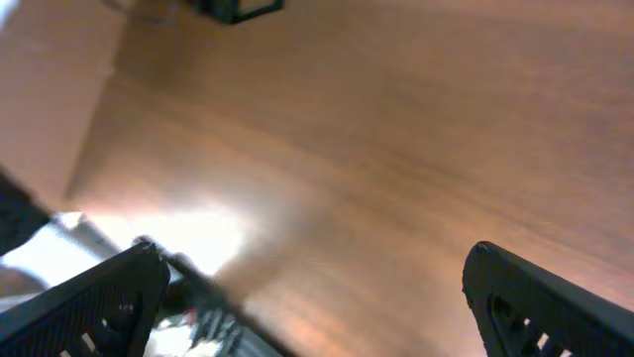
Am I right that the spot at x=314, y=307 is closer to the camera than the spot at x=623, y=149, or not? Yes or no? No
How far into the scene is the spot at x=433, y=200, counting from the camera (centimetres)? Approximately 45.9 cm
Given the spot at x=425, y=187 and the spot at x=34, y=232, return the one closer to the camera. The spot at x=34, y=232
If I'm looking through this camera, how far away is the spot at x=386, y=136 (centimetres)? Approximately 50.3 cm
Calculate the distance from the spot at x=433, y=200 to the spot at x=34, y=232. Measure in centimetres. Approximately 48.4 cm
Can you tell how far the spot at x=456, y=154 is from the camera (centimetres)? Approximately 45.4 cm
